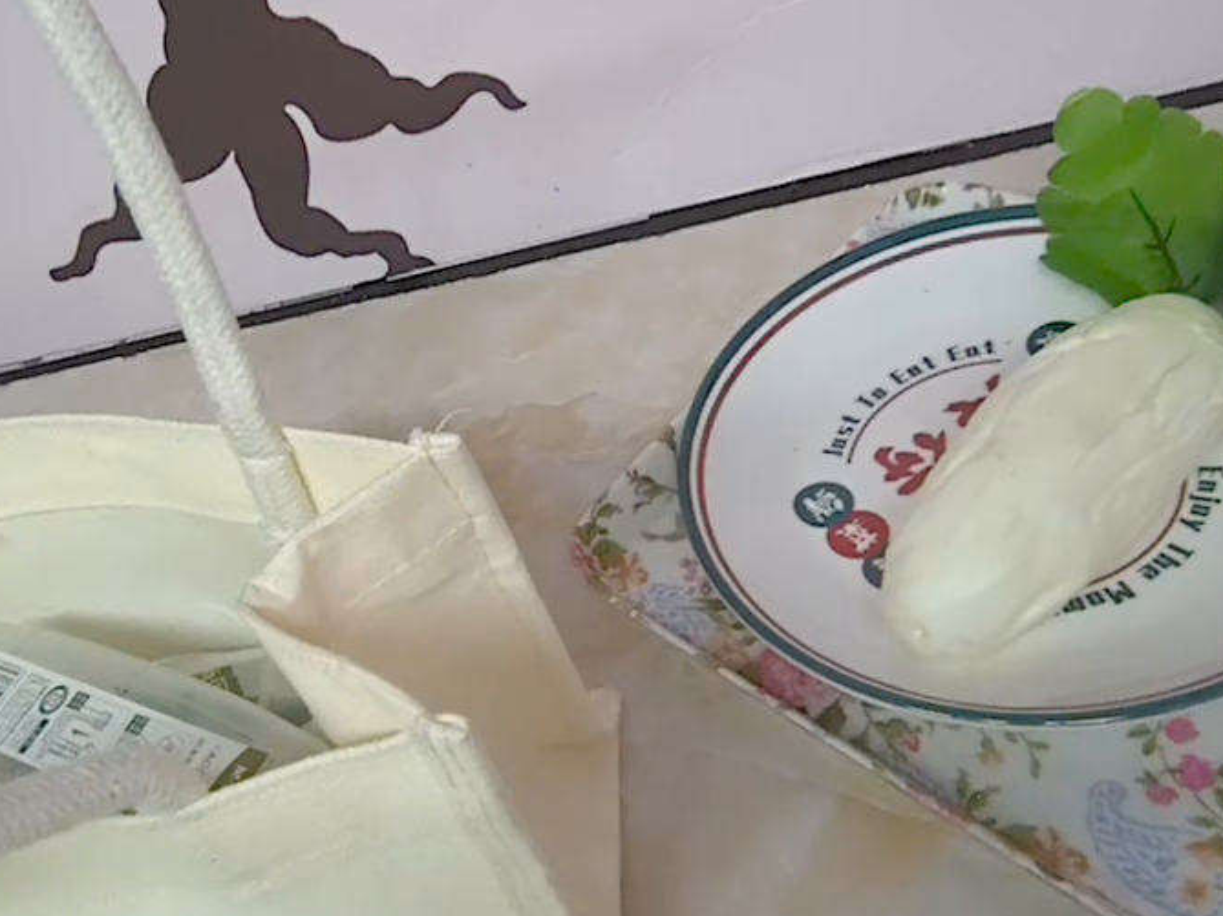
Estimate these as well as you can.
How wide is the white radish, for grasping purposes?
about 2.2 inches
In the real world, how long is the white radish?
about 4.9 inches
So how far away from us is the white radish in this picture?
about 12.7 inches
